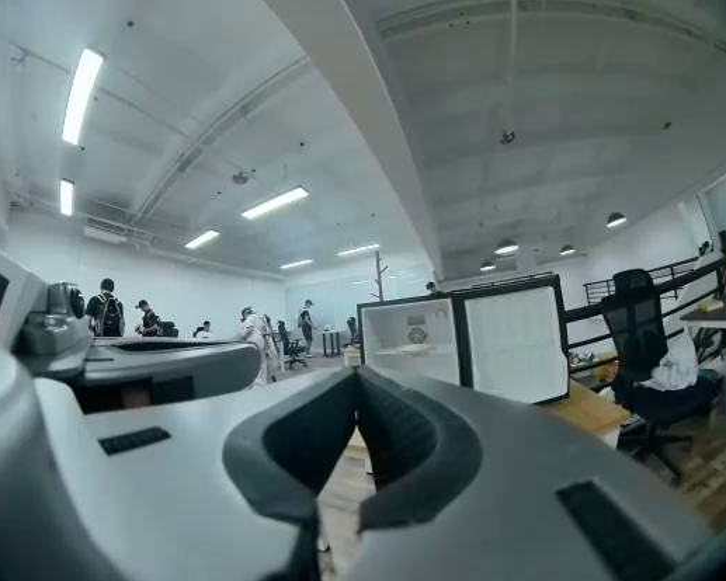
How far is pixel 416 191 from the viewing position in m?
1.661

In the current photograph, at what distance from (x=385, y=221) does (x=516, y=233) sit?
410.0 cm

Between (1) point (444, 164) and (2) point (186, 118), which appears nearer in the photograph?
(2) point (186, 118)

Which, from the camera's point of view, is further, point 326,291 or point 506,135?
point 326,291

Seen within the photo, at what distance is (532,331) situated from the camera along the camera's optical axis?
611 millimetres

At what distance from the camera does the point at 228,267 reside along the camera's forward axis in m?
5.155

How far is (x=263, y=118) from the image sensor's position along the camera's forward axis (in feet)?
6.407

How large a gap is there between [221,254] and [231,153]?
3.386 m

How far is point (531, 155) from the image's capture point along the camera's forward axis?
9.046 ft

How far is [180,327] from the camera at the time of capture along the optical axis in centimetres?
424.3

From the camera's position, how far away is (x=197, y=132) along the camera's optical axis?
167.3 cm

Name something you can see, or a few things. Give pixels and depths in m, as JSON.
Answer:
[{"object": "fridge", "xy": [469, 337], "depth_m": 0.670}]

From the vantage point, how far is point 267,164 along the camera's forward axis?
9.277 ft

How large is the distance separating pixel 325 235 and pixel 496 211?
4.621 metres

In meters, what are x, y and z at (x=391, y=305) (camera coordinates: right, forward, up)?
(0.112, 0.847, -0.060)

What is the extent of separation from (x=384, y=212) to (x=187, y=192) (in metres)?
4.272

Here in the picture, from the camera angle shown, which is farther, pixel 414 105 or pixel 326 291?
pixel 326 291

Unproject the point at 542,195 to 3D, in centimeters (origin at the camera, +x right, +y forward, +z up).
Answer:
(435.0, 389.3, 214.1)
